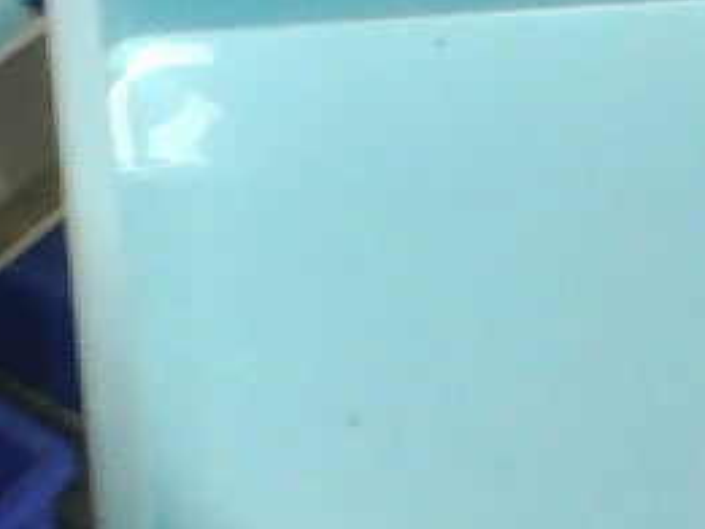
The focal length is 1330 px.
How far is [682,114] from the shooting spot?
0.233 metres

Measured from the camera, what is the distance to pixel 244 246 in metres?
0.206

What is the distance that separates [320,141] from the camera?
0.221 meters

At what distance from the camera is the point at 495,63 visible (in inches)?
9.33

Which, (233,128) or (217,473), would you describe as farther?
(233,128)

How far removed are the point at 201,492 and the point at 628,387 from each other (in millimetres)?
66

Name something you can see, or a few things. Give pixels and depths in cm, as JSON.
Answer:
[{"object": "pale blue bin", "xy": [579, 473], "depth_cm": 19.4}]

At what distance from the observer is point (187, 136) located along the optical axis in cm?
22.0

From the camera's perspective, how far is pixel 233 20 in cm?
23.4

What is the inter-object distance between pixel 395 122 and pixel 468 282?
3.3cm

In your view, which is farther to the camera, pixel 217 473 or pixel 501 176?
pixel 501 176

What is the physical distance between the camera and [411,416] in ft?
0.638

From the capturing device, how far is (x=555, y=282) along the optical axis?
212 millimetres

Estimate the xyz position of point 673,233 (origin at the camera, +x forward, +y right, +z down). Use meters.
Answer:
(0.219, 0.049, -0.005)

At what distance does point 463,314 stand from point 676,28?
74mm

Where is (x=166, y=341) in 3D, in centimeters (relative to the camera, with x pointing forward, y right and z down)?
(19.5, -2.7, 1.1)

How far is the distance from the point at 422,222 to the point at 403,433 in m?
0.037
